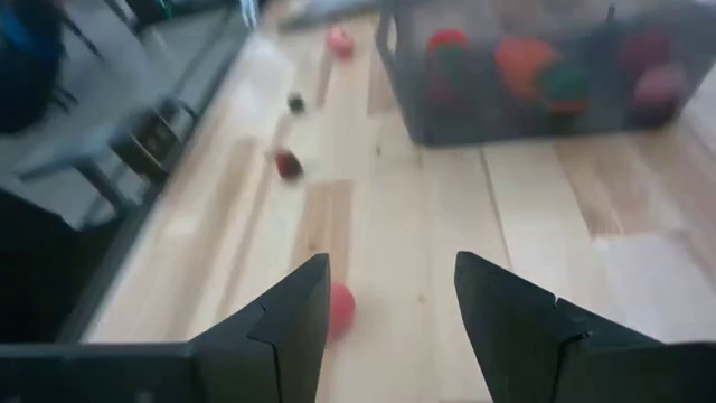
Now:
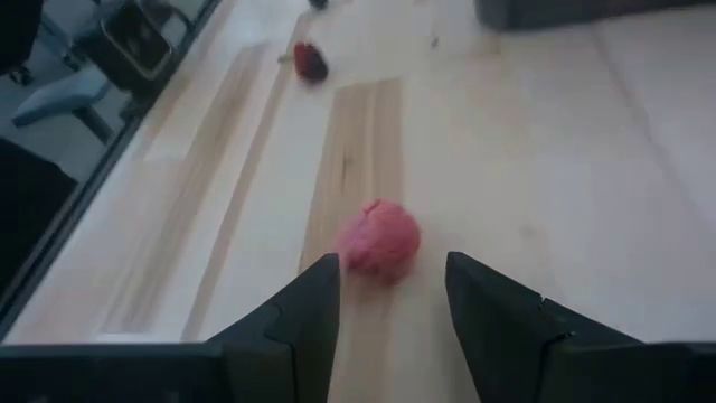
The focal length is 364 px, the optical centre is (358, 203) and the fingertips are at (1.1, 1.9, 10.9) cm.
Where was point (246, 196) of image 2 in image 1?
[242, 266]
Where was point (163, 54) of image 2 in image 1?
[173, 144]
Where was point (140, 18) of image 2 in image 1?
[157, 121]
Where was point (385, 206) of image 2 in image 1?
[334, 285]
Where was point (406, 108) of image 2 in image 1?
[355, 204]
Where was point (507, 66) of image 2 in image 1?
[425, 175]
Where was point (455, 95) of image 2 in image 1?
[389, 196]
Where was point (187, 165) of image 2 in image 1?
[196, 238]
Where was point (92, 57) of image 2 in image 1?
[119, 154]
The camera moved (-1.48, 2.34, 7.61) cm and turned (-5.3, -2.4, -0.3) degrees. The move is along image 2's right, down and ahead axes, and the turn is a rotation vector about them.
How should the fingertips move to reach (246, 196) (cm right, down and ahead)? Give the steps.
In image 1: (242, 266)
Lens distortion: small
Corrected for the turn = (242, 266) rotated by (5.3, 2.4, 0.3) degrees = (260, 231)
Parallax in y = 231 - 196 = 35 px
Pixels from centre = 231 - 203 = 28 px
Depth = (focal length * move down - pixels from centre * move ahead) / parallax = (364 * 2.34 - 28 * 7.61) / 35 = (851.76 - 213.08) / 35 = 638.68 / 35 = 18.2 cm
Right of the camera = (x - centre x) * depth / focal length = (246 - 358) * 18.2 / 364 = -5.6 cm
Down from the camera = (y - centre y) * depth / focal length = (196 - 203) * 18.2 / 364 = -0.3 cm
From the fingertips = (right, down, depth) - fingertips = (-5.6, -0.3, 18.2) - (1.1, 1.9, 10.9) = (-6.7, -2.2, 7.3) cm
Between the fingers? no
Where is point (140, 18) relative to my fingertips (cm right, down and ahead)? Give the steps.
In image 1: (157, 121)
Lens distortion: small
Corrected for the turn = (157, 121) rotated by (5.3, 2.4, 0.3) degrees = (172, 86)
Parallax in y = 86 - 18 = 68 px
Pixels from centre = 86 - 203 = -117 px
Depth = (focal length * move down - pixels from centre * move ahead) / parallax = (364 * 2.34 - (-117) * 7.61) / 68 = (851.76 - (-890.37)) / 68 = 1742.13 / 68 = 25.6 cm
Right of the camera: about -15.6 cm
Down from the camera: about -13.2 cm
From the fingertips = (right, down, depth) - fingertips = (-15.6, -13.2, 25.6) - (1.1, 1.9, 10.9) = (-16.7, -15.1, 14.7) cm
Between the fingers? no
